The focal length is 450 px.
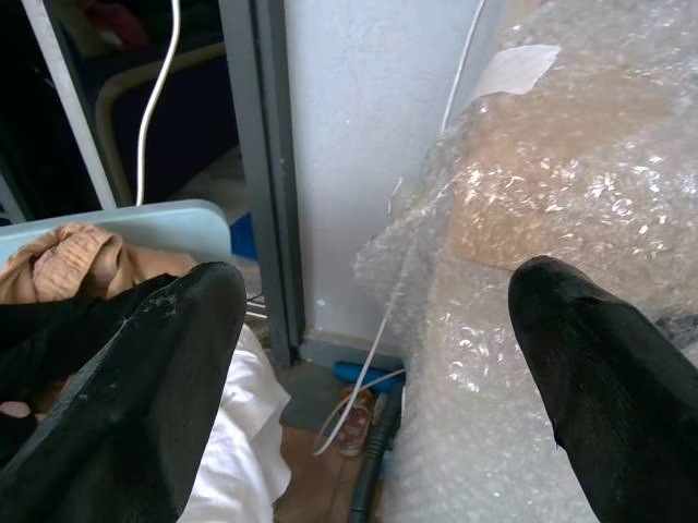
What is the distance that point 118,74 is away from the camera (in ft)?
3.141

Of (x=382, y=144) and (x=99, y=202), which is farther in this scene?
(x=99, y=202)

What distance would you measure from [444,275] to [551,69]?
0.097m

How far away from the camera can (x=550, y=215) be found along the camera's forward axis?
0.165 m

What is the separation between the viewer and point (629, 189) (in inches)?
6.07

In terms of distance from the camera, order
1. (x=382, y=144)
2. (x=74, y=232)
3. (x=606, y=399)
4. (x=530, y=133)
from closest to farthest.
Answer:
(x=606, y=399) < (x=530, y=133) < (x=74, y=232) < (x=382, y=144)

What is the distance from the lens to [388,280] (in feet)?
0.760

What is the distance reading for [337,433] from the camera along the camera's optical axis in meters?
0.880

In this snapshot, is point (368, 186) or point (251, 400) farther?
point (368, 186)

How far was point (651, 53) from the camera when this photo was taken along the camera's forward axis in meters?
0.171

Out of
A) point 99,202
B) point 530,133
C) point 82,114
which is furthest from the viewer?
point 99,202

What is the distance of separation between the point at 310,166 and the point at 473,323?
25.04 inches

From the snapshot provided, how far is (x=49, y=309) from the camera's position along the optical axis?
34.4cm

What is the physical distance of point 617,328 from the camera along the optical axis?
0.068 metres

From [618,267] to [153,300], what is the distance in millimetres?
158

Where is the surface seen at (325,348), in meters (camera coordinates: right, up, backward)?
(-0.059, -0.190, -0.965)

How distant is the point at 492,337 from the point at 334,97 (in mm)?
598

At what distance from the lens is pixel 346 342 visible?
95.5cm

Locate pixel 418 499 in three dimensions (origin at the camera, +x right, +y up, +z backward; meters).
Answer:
(0.044, -0.159, -0.294)

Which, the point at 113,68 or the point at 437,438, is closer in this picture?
the point at 437,438

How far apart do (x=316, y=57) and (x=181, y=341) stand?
0.694m

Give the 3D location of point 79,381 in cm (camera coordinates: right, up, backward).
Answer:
(-3.7, -1.6, -6.0)

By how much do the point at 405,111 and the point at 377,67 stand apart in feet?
0.256
